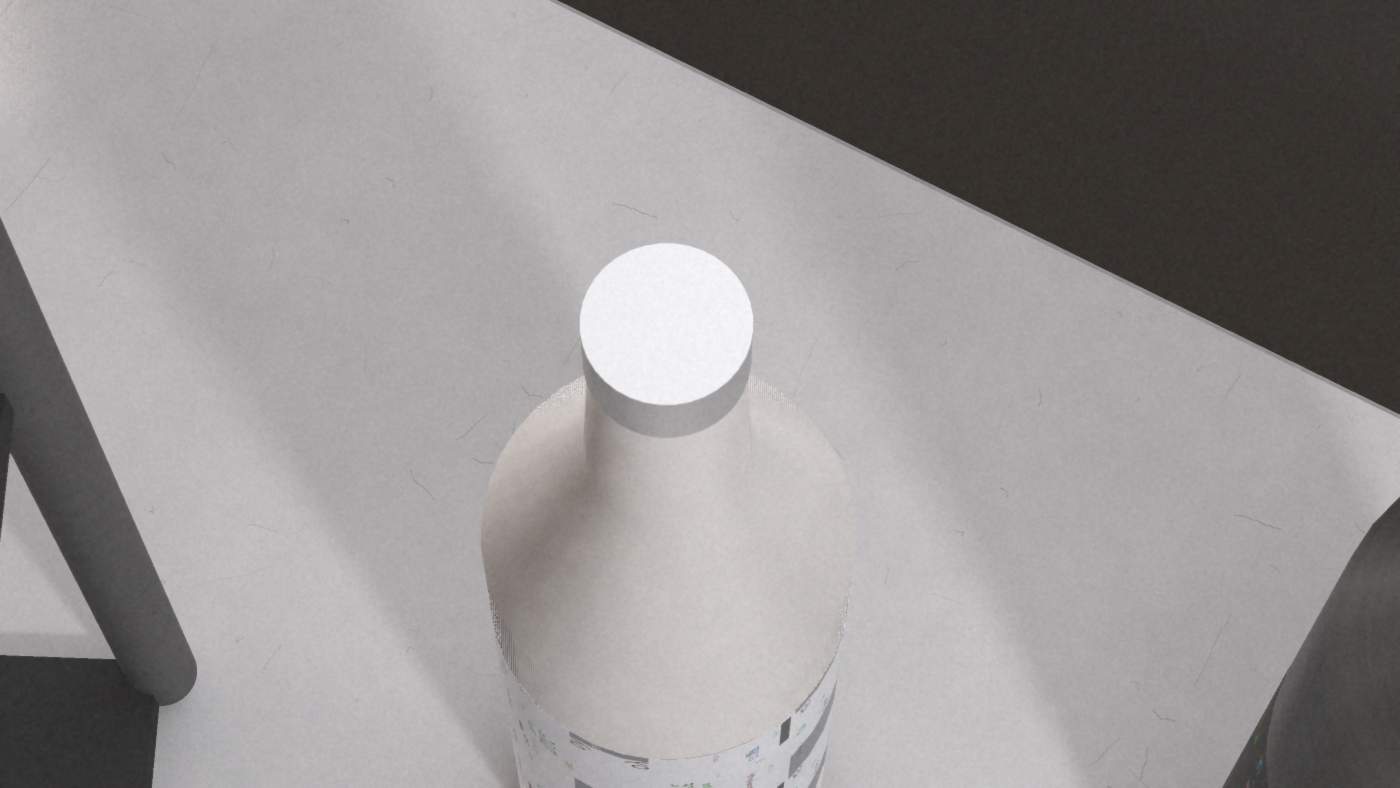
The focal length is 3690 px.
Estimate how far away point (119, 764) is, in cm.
90.8
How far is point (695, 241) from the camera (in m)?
0.969
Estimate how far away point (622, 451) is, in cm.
66.3
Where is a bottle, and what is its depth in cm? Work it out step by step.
Position in the image: (668, 551)
Edge pixels: (481, 516), (854, 516)
Size in pixels = 854 - 481 = 373 px
True size: about 7.5 cm
Depth = focal length * true size / size in pixels = 3690 * 7.5 / 373 = 74.2 cm
